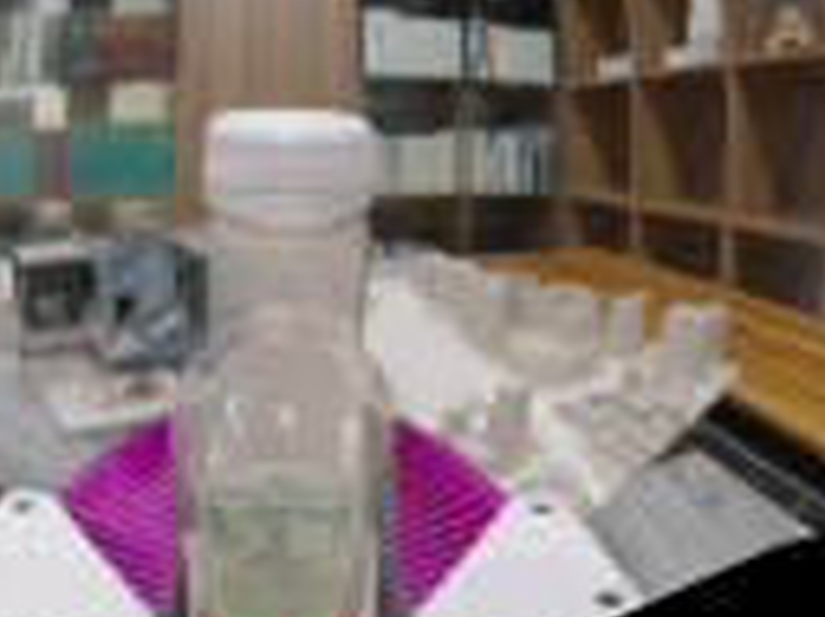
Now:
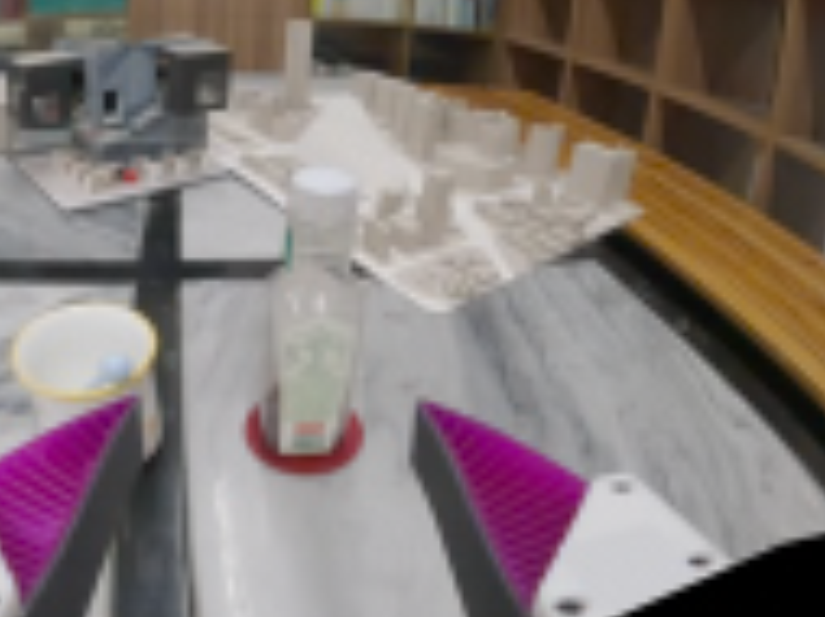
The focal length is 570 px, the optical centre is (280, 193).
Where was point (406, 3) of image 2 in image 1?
[462, 170]
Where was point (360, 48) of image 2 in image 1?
[418, 223]
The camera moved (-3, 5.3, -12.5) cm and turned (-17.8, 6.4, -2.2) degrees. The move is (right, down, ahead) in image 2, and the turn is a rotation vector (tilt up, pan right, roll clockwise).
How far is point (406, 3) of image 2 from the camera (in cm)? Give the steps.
Match in image 1: (462, 170)
Lens distortion: too large to triangulate
Depth by eye ≈ 244.6 cm
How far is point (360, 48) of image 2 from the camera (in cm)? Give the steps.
Match in image 1: (418, 223)
Lens distortion: small
Corrected for the turn = (418, 223) rotated by (17.8, -6.4, 2.2) degrees = (357, 48)
Disparity in x = 357 − 360 = -3 px, too small to triangulate
Depth by eye ≈ 285.4 cm
